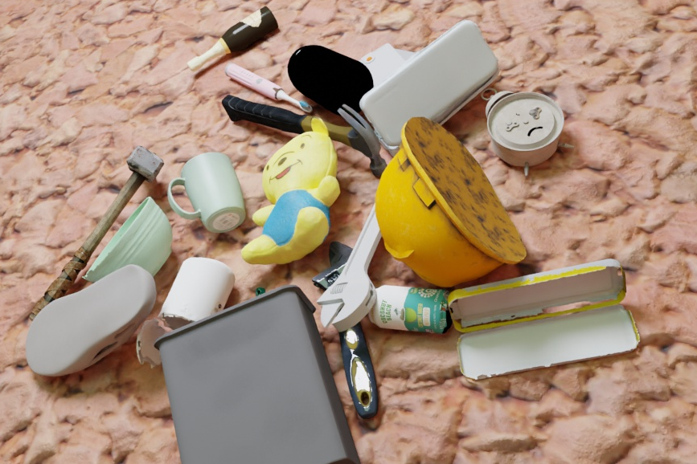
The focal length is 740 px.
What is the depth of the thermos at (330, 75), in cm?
118.3
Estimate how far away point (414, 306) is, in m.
0.90
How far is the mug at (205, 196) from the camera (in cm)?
111.8
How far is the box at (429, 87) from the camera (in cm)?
107.8
